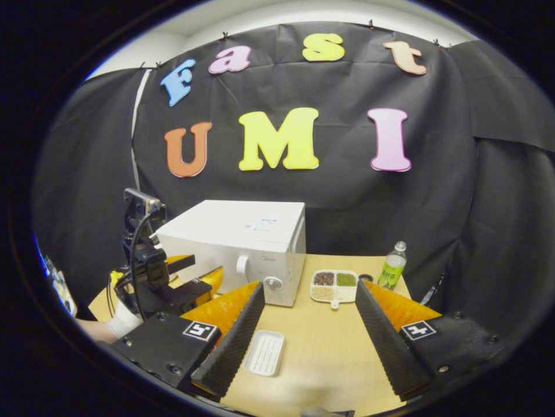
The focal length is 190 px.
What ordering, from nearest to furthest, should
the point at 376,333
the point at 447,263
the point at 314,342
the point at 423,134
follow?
the point at 376,333
the point at 314,342
the point at 423,134
the point at 447,263

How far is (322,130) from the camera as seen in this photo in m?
0.679

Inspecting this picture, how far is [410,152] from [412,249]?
524 millimetres

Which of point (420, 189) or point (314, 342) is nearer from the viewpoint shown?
point (314, 342)

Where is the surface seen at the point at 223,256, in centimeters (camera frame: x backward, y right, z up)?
(-43.5, -13.7, -13.3)

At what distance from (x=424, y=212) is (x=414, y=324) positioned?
82.3 centimetres

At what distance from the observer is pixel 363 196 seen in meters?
0.709

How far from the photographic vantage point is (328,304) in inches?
18.41

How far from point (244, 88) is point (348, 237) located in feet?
3.051

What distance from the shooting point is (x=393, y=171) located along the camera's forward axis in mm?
636

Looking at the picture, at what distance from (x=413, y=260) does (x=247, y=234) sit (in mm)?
830

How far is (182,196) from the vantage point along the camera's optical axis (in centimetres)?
97.0

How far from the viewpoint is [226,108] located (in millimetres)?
733

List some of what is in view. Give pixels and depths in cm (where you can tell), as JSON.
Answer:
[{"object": "table", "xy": [324, 359]}, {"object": "empty white tray", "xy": [264, 351]}, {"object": "green bottle", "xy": [392, 271], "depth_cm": 41.4}]

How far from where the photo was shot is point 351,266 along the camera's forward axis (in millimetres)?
631

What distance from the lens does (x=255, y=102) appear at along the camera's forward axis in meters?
0.707

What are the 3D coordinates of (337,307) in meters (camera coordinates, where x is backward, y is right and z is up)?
(-0.437, 0.159, -0.318)

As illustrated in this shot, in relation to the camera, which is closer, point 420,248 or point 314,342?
point 314,342
